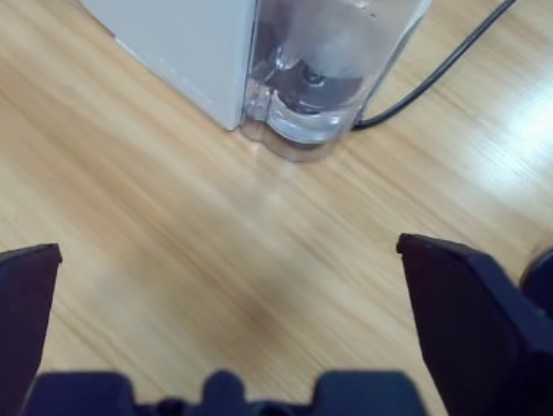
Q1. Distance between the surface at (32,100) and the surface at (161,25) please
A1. 0.117 m

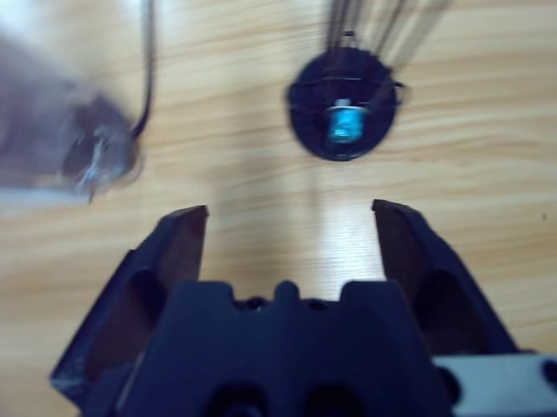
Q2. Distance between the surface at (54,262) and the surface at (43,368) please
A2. 0.134 m

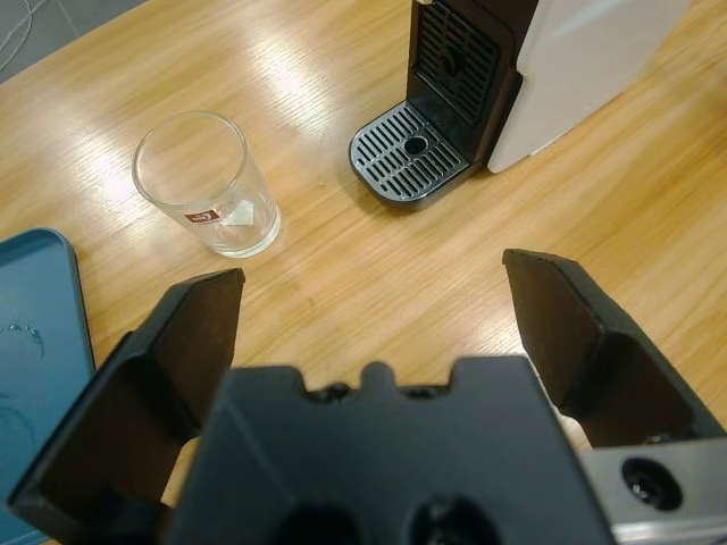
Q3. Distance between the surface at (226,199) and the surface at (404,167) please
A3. 0.138 m

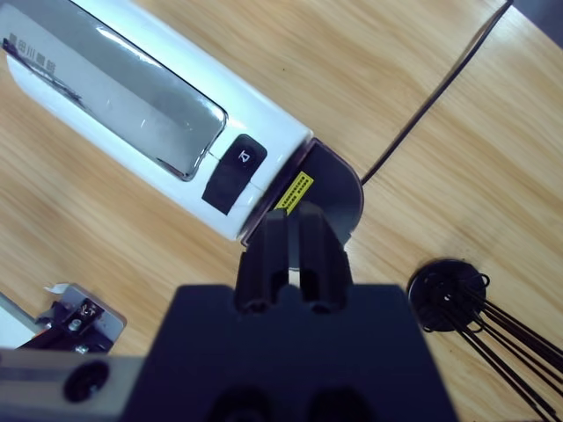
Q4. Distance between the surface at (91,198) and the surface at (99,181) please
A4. 0.030 m

